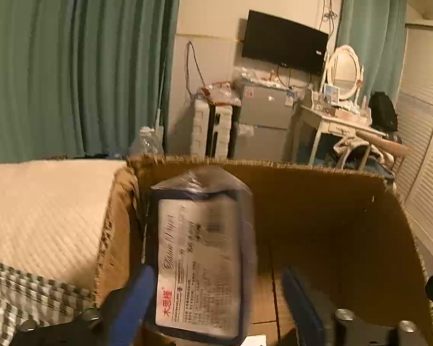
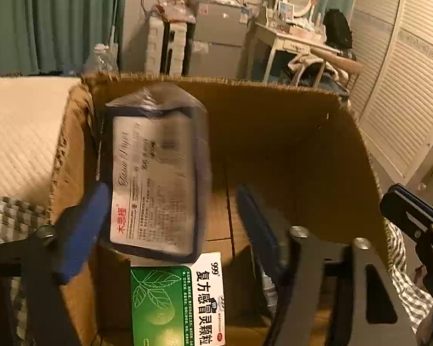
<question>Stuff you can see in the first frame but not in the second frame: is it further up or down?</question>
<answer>up</answer>
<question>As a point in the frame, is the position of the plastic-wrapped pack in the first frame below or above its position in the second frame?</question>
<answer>below</answer>
